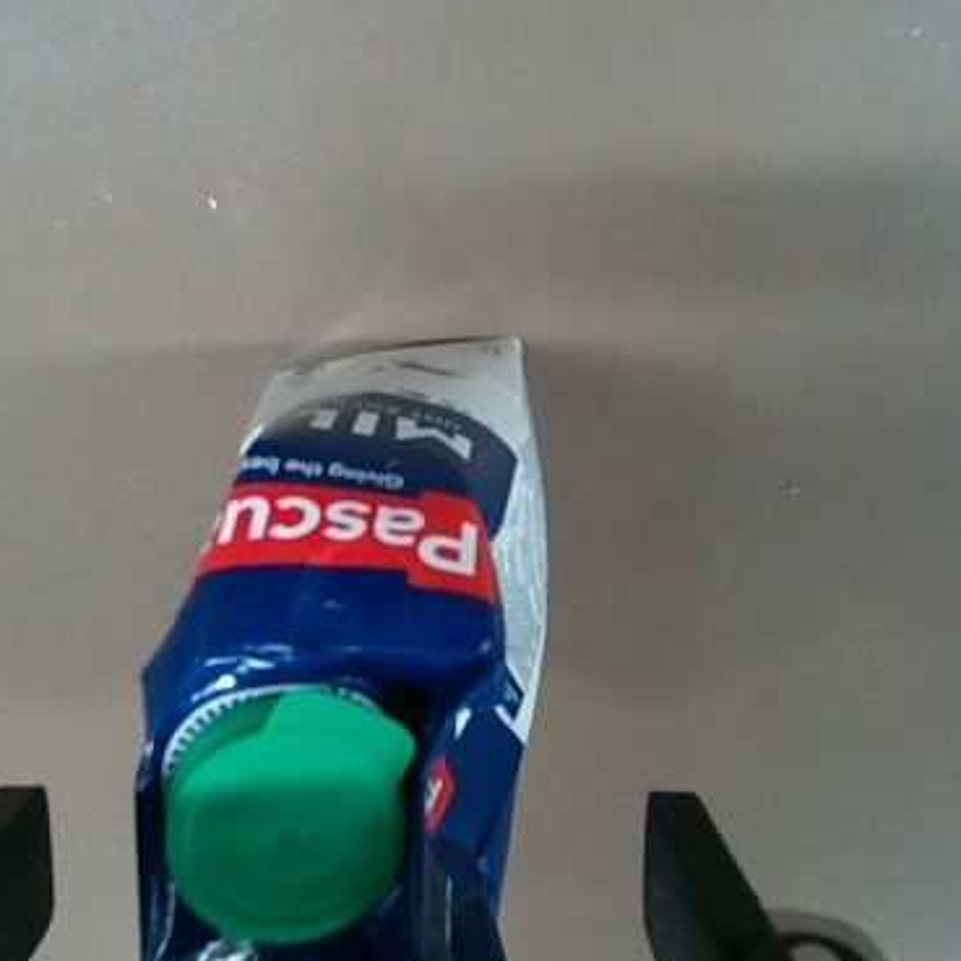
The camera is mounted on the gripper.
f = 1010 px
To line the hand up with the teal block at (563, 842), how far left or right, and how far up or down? I can't tell, because I don't see any teal block.
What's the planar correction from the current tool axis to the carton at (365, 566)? The move is 0.4 centimeters right and 5.1 centimeters up.
